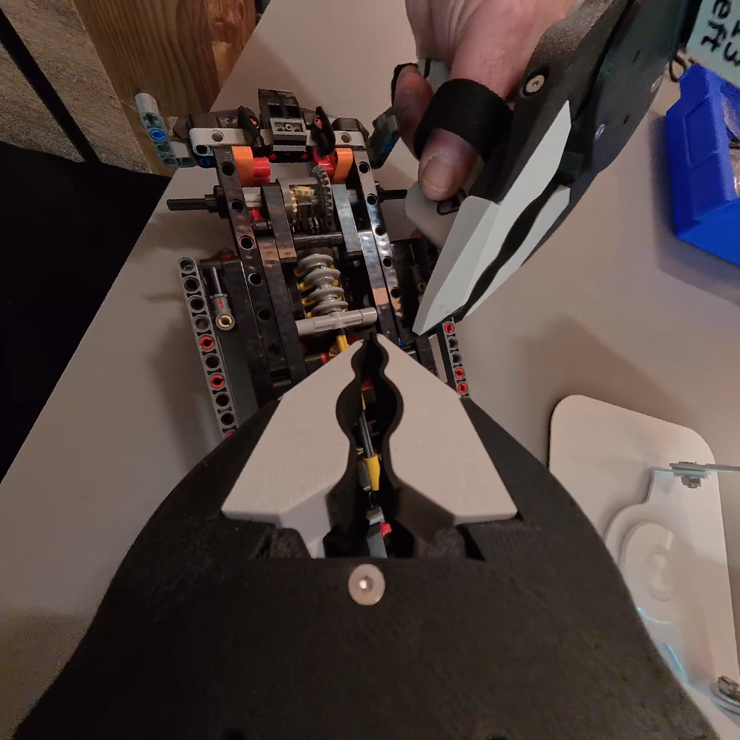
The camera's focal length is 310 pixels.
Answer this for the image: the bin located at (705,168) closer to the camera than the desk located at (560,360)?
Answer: no
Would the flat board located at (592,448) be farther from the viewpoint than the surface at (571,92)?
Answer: yes
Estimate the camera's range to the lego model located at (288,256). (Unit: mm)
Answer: 142 mm
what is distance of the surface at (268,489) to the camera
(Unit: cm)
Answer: 6.8 cm
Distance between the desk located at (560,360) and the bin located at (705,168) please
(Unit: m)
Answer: 0.259 m
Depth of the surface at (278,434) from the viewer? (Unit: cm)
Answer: 8.2 cm
